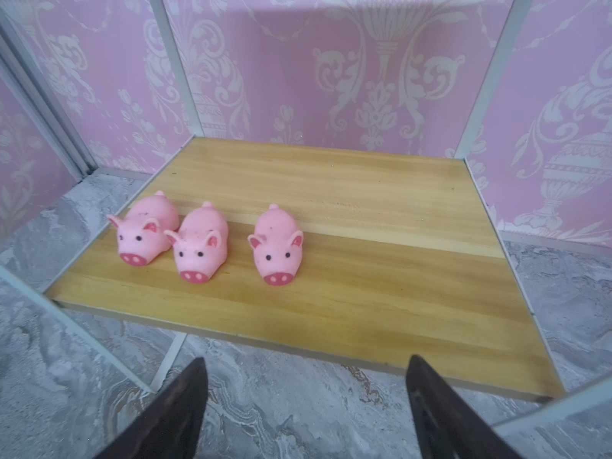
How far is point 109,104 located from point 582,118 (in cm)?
71.2

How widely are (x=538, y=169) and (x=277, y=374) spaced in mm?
427

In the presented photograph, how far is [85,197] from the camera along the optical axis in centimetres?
48.0

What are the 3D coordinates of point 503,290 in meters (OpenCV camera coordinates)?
(0.121, 0.034, 0.159)

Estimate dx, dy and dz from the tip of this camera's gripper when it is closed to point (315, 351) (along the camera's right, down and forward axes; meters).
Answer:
(0.005, 0.010, 0.041)

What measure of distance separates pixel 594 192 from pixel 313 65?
0.424m

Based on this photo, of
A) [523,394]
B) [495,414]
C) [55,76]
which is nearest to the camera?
[523,394]

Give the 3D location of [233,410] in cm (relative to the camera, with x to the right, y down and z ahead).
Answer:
(-7.2, 16.7, 25.8)

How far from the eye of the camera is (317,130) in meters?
0.399

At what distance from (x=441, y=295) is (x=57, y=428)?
1.185 ft

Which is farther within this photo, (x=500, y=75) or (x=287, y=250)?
(x=500, y=75)

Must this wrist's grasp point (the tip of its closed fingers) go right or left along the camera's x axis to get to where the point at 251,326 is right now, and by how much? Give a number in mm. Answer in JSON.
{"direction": "left", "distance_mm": 30}

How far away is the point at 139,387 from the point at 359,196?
290 millimetres

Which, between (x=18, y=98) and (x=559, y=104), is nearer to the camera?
(x=559, y=104)

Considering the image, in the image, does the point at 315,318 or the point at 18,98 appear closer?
the point at 315,318

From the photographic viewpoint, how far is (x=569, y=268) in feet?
1.204

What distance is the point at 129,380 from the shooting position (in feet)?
0.904

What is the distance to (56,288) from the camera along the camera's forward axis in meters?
0.161

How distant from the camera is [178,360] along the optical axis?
28.9 cm

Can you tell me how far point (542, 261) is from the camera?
374mm

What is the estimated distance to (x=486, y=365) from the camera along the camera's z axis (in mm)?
131

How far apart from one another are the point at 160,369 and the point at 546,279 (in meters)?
0.497

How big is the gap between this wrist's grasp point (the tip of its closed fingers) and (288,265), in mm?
64

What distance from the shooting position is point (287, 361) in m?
0.288

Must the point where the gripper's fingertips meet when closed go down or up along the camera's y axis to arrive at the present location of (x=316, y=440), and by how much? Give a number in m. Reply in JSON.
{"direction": "down", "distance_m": 0.133}

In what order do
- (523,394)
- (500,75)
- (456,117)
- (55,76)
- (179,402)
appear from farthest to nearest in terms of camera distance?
(55,76) → (456,117) → (500,75) → (523,394) → (179,402)

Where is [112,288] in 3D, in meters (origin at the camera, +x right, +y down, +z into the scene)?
(-0.121, 0.035, 0.161)
